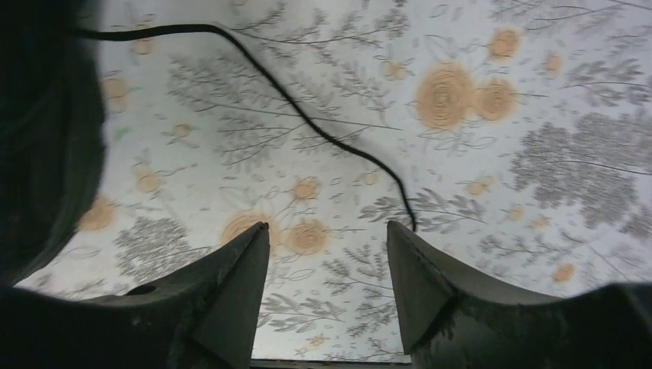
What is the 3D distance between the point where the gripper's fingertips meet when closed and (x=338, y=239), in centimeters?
10.9

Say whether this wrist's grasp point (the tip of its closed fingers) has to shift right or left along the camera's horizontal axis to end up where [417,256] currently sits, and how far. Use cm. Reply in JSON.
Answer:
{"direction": "right", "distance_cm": 2.7}

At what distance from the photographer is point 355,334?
0.29m

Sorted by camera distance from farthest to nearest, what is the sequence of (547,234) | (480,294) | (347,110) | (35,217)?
1. (547,234)
2. (347,110)
3. (35,217)
4. (480,294)

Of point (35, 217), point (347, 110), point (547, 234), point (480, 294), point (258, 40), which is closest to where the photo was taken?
point (480, 294)

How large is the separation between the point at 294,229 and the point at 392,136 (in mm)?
98

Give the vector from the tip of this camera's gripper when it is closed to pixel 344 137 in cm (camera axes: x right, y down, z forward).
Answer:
(1.1, -5.3, 8.2)

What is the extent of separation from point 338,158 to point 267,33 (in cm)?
9.2

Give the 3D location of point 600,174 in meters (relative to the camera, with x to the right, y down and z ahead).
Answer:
(0.233, -0.012, 0.283)

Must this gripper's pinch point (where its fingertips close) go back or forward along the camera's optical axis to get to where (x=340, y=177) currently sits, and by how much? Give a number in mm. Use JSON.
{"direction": "forward", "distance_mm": 91}

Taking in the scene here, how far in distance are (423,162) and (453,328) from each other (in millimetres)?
191

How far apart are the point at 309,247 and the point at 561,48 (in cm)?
23.8

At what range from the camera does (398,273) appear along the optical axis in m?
0.12

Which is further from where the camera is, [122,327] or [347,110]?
[347,110]

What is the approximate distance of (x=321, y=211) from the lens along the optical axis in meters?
0.25

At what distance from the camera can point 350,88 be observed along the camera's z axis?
0.22 meters

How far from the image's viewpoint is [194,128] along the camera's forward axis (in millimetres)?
212

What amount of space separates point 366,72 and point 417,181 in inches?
3.50

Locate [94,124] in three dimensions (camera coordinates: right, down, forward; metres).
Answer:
(-0.136, -0.037, 0.191)

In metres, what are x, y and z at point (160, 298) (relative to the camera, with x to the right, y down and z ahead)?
(-0.033, 0.022, 0.065)

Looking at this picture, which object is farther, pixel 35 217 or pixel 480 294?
pixel 35 217

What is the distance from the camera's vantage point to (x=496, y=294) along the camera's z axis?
2.64 inches

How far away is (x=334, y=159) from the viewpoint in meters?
0.23

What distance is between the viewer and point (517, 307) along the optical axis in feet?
0.15

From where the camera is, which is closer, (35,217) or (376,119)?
(35,217)

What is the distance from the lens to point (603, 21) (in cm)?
24.1

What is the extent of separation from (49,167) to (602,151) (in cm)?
39.0
